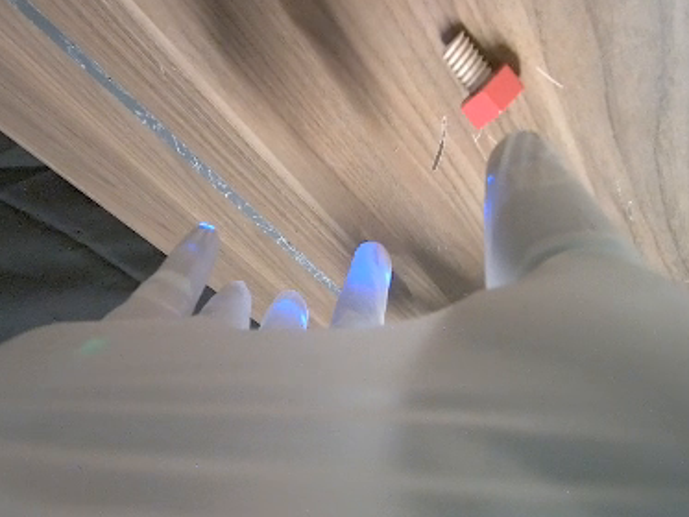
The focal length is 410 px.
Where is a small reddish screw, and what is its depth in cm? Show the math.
Location: (492, 85)
Edge pixels: (445, 50), (503, 108)
Apparent size = √((503 − 445)² + (108 − 50)²) = 82 px
Physical size ≈ 3.3 cm
Distance from the camera = focal length × physical size / apparent size = 410 × 3.3 / 82 = 16.5 cm
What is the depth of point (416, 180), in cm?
25.7
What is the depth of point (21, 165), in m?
0.492
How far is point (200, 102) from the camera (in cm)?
28.3
